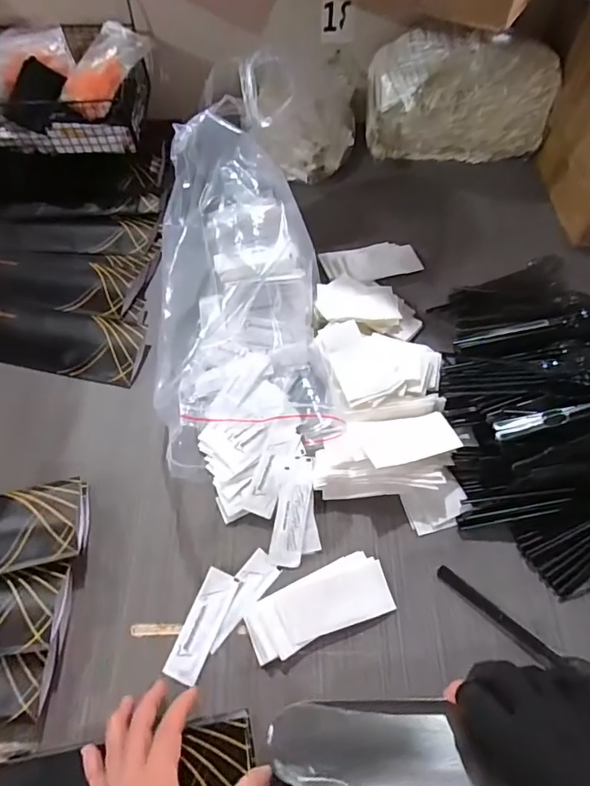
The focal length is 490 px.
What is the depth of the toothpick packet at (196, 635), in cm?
43.2
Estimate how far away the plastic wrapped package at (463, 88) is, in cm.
70.5
